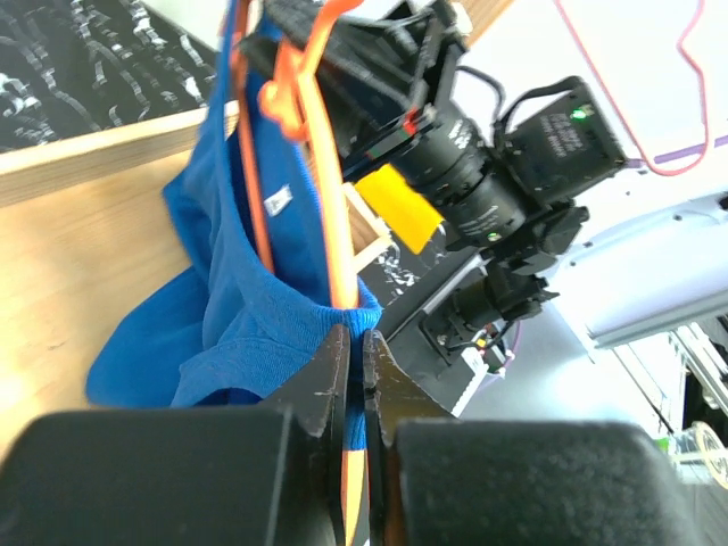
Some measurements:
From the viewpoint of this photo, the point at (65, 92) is 0.431 m away.
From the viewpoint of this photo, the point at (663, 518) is 0.030 m away.
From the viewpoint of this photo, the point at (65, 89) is 0.433 m away.
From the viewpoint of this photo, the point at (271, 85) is 0.217 m away.
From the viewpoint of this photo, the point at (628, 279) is 0.800 m away.
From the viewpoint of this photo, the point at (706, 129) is 0.339 m away.
